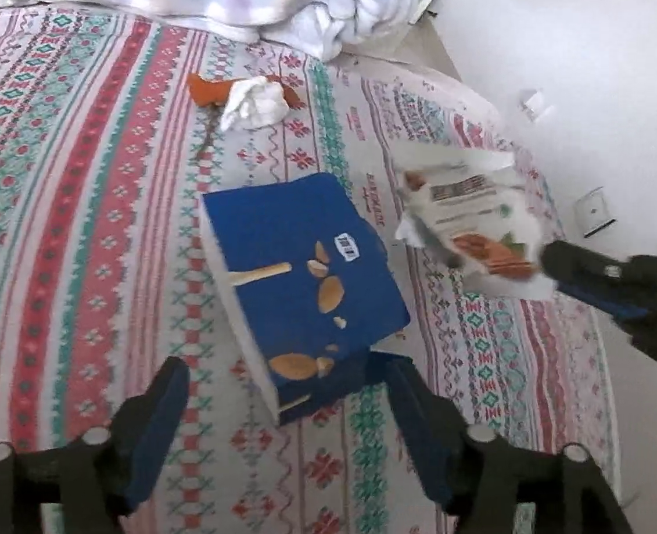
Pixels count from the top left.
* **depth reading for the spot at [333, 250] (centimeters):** 15.0
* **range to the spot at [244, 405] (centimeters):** 13.4
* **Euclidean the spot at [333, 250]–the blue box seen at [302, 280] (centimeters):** 2.1
